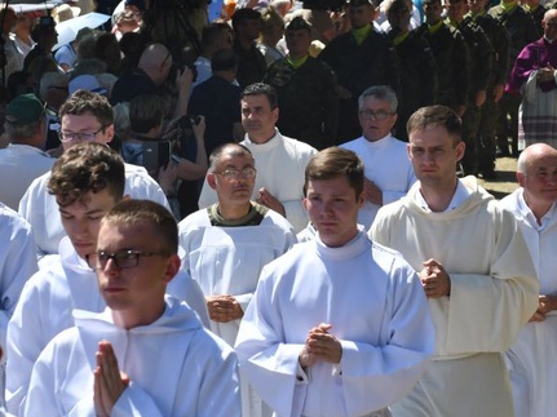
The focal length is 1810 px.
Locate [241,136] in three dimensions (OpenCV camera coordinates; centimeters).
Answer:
(-25, -48, 1194)

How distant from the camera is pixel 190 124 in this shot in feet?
35.2

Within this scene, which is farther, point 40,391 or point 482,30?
point 482,30

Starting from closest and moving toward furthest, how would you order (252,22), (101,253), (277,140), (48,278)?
(101,253)
(48,278)
(277,140)
(252,22)

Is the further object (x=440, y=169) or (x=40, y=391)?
(x=440, y=169)

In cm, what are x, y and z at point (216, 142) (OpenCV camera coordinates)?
(-41, -44, 1204)

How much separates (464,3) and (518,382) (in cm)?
951

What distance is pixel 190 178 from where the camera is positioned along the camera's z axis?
10521 mm

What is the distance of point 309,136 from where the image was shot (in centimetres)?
1305

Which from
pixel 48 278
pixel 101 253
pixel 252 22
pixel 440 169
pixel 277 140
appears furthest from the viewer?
pixel 252 22

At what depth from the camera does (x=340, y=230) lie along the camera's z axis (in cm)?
643

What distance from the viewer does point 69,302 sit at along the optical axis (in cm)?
600

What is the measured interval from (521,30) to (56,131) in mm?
9448

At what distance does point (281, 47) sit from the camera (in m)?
16.5

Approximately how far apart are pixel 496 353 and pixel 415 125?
1.08 metres

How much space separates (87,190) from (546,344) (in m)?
3.01

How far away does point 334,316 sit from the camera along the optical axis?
6.39 m

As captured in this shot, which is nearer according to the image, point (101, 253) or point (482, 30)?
point (101, 253)

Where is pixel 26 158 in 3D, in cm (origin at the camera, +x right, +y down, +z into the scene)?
(-122, -24, 878)

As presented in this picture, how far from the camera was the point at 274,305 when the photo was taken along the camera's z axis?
650 centimetres

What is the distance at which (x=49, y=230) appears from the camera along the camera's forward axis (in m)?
7.76

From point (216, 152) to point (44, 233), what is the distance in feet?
2.68

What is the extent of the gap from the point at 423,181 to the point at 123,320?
2666mm
